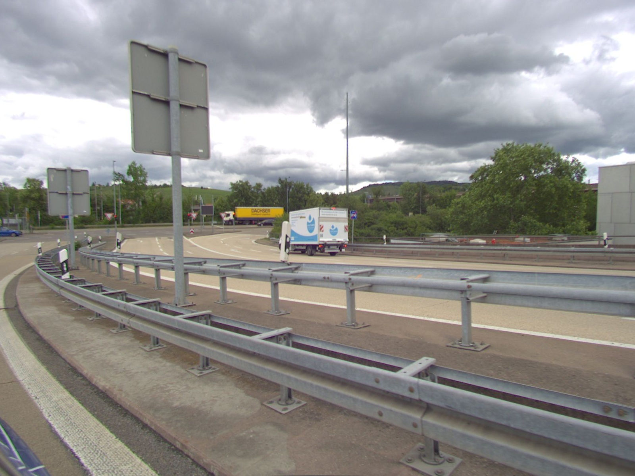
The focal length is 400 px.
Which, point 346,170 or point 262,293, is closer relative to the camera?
point 262,293

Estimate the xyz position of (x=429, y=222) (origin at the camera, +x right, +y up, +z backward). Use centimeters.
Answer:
(2182, 292, -7713)

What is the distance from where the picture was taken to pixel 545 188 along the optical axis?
48716mm

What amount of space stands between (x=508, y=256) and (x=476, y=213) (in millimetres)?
36845

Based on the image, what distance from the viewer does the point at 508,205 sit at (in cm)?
5047

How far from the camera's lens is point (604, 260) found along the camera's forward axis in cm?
1592

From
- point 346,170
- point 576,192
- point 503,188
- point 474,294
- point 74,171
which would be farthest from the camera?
point 346,170

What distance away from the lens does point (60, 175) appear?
13879 millimetres

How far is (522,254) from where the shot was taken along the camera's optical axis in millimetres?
18608

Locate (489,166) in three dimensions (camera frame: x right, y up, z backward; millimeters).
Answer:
(25606, 10383, -58904)

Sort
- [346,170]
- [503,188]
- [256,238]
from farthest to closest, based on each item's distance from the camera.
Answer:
[346,170], [256,238], [503,188]

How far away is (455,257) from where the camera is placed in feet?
67.3

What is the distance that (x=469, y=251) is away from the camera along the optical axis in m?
19.4

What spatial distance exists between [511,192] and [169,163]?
54.7m

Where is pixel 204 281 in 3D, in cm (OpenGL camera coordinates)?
(-303, -114, -1060)

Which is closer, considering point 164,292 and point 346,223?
point 164,292

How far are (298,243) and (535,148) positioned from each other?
127 feet

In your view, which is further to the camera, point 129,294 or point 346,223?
point 346,223

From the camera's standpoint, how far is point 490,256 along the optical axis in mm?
19836

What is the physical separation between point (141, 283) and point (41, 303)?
221cm

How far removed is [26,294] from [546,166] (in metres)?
55.7

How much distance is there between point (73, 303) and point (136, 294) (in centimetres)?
237

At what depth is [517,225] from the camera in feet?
169
